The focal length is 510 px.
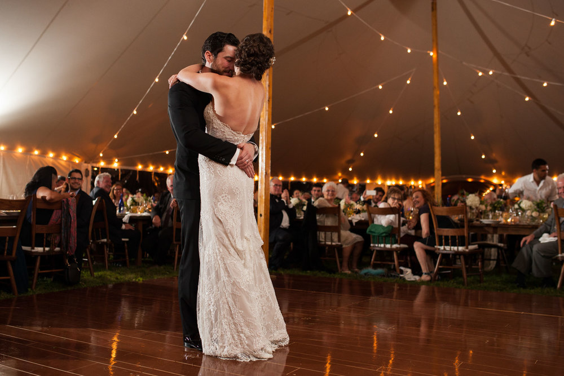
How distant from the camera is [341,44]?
950 cm

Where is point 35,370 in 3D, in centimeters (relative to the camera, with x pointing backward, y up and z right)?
(-207, -74, -100)

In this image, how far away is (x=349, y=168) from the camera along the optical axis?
45.4ft

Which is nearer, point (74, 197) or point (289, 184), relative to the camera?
point (74, 197)

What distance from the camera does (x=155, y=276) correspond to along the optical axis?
5363 mm

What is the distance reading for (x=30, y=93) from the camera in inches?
299

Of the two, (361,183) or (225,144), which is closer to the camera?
(225,144)

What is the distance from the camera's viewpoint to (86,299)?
3842 millimetres

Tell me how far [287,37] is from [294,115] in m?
2.50

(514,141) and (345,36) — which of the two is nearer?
(345,36)

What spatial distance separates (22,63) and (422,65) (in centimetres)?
761

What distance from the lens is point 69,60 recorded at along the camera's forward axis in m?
7.30

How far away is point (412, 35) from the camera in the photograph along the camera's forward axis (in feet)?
32.7

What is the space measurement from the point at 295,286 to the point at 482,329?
2.05 meters

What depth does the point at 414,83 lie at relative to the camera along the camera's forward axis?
443 inches

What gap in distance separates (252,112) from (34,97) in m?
6.39

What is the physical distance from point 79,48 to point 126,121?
91.3 inches

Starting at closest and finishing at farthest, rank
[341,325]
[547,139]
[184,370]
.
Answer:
[184,370], [341,325], [547,139]

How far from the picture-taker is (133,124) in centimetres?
955

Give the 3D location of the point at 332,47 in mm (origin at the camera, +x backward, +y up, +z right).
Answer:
(-9500, 2623, 943)

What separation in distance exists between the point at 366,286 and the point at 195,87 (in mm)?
3214

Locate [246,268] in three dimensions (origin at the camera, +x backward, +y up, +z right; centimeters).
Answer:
(-243, -39, -17)

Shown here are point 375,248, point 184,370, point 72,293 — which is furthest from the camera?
point 375,248
